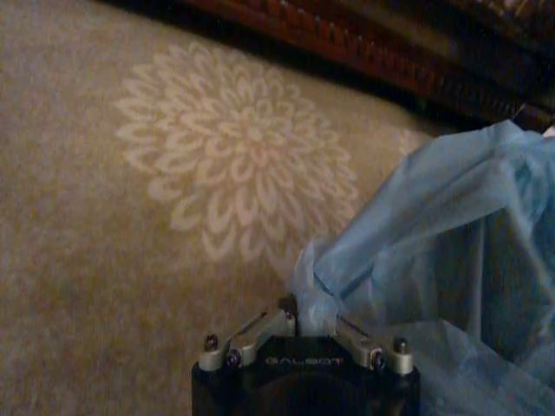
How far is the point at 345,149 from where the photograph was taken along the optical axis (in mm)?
638

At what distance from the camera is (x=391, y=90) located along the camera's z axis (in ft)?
3.131

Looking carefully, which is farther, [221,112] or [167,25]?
[167,25]

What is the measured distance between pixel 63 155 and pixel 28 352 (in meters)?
0.187

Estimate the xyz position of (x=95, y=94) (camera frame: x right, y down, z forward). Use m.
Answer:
(-0.280, -0.132, 0.421)

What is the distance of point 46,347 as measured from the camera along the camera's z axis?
250 mm

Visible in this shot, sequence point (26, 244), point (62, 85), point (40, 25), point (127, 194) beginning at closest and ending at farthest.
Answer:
point (26, 244)
point (127, 194)
point (62, 85)
point (40, 25)

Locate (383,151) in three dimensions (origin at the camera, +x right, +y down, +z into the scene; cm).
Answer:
(25.7, -11.5, 71.2)

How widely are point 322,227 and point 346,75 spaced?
52.1 centimetres

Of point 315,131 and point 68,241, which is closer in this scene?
point 68,241

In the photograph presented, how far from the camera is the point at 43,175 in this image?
1.073 ft

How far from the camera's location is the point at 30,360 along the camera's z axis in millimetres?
242

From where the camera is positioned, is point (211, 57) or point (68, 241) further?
point (211, 57)

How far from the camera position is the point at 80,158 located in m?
0.357

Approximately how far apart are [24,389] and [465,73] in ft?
3.374

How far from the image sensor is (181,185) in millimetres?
402

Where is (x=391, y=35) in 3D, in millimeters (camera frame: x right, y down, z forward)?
(262, -318, 673)

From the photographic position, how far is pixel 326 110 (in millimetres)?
695

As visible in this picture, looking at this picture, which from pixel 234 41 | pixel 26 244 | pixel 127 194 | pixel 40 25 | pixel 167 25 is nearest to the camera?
pixel 26 244

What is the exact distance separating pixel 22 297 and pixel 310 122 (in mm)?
528

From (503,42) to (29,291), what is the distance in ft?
3.553

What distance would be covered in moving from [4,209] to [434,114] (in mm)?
1127

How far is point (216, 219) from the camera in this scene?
0.396 meters
